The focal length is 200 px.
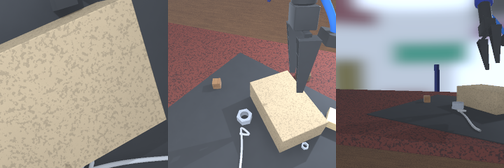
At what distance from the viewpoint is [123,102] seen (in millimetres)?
192

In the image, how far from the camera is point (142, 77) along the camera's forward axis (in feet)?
0.629

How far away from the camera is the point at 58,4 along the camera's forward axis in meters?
0.190

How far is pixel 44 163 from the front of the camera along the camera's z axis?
0.595 ft

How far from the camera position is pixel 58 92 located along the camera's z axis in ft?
0.547

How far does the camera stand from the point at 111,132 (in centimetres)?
19.7

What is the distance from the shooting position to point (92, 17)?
6.23 inches

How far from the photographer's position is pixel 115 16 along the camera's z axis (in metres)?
0.165
